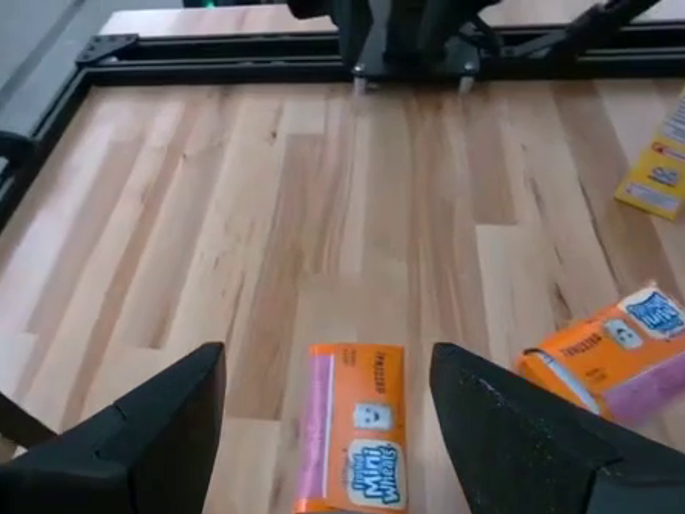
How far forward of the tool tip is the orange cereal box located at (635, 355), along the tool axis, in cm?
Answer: It's 6.8 cm.
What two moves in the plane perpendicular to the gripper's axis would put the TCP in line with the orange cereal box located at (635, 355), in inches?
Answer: It's 4.7 in right and 1.3 in down.
